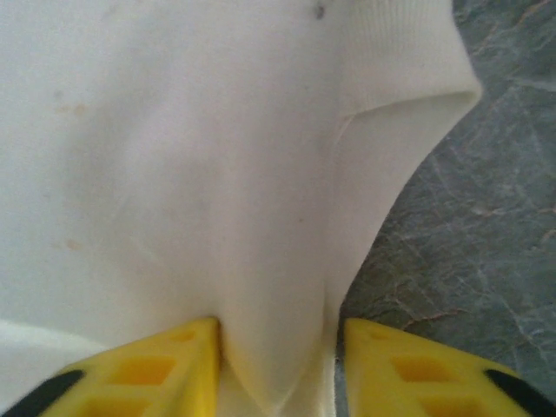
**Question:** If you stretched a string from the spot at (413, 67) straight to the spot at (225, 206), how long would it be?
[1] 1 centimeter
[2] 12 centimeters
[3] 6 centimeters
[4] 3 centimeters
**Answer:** [3] 6 centimeters

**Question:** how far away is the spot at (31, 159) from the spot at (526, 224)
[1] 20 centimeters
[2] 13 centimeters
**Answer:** [2] 13 centimeters

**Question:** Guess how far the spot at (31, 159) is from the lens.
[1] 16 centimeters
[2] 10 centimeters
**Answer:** [2] 10 centimeters

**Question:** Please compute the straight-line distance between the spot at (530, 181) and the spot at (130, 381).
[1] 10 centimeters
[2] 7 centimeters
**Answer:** [1] 10 centimeters

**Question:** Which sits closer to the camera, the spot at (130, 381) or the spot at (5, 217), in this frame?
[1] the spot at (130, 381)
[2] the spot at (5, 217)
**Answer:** [1] the spot at (130, 381)

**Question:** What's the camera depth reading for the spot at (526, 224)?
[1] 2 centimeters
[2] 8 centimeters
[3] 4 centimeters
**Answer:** [2] 8 centimeters

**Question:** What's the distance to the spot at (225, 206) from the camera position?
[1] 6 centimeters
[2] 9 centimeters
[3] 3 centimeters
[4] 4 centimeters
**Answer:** [2] 9 centimeters

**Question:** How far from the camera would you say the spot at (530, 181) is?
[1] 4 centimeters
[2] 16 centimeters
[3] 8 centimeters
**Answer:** [3] 8 centimeters

